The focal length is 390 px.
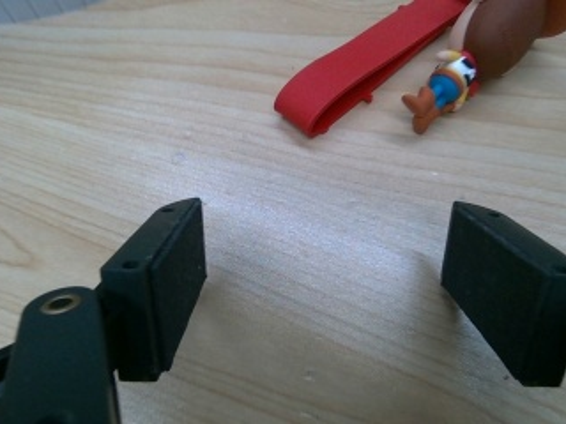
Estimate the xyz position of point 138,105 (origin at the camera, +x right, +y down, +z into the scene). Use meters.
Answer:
(-0.053, -0.039, 0.142)

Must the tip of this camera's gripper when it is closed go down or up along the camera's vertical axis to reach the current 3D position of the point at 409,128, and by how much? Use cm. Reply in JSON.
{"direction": "up", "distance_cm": 3.8}

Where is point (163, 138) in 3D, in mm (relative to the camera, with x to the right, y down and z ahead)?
(-41, -25, 134)

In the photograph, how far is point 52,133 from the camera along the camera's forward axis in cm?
13.8

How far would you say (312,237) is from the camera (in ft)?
0.375

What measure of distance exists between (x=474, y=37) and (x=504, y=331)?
9.2 cm

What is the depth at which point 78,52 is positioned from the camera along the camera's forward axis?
6.16 inches

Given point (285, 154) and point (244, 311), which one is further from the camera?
point (285, 154)

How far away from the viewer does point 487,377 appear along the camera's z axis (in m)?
0.095

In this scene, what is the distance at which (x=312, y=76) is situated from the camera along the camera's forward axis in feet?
0.413

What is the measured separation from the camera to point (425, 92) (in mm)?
119

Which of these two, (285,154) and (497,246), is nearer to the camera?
(497,246)

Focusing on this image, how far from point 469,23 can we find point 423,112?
32 mm

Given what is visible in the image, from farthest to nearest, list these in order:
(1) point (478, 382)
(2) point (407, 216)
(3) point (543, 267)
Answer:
(2) point (407, 216) → (1) point (478, 382) → (3) point (543, 267)

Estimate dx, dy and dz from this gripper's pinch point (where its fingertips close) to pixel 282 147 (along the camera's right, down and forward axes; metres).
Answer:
(-0.012, -0.030, 0.018)

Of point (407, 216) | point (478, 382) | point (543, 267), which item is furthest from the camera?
point (407, 216)

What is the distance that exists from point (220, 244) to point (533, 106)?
119mm

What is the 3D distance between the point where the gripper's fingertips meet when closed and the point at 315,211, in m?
0.011

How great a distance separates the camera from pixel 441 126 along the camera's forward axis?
5.16 inches

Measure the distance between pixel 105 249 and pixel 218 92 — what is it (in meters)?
0.068

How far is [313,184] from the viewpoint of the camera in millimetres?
123

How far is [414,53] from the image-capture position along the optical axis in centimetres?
14.4

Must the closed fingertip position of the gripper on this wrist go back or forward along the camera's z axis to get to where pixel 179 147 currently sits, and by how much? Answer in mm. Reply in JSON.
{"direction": "forward", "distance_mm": 20}

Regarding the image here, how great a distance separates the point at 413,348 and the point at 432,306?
0.013 m

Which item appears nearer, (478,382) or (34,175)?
(478,382)

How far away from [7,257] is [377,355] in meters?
0.111

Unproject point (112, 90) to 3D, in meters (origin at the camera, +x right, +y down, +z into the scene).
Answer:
(-0.064, -0.046, 0.146)
